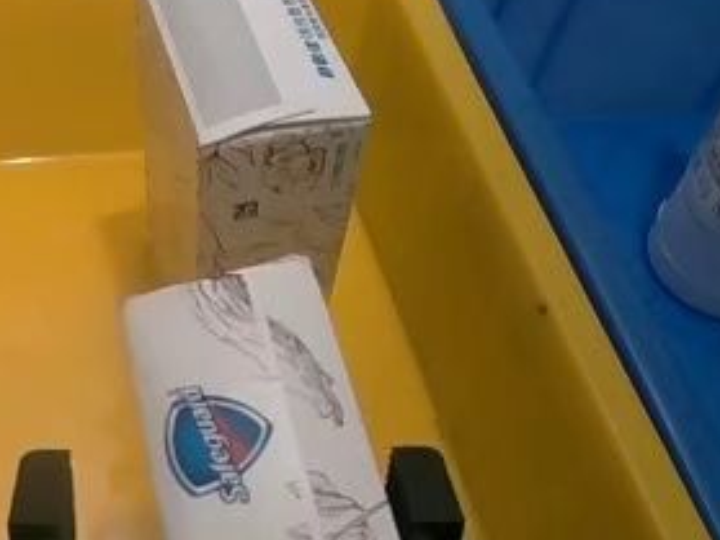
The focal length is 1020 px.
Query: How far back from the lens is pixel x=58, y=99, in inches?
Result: 12.4 in.
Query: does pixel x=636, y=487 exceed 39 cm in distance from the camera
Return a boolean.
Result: False
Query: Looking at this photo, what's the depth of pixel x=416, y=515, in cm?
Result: 15.5 cm.
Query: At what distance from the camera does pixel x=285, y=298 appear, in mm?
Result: 164 mm.
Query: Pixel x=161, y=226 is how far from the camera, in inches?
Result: 10.6 in.
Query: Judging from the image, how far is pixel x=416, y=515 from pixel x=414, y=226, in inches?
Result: 6.2 in.
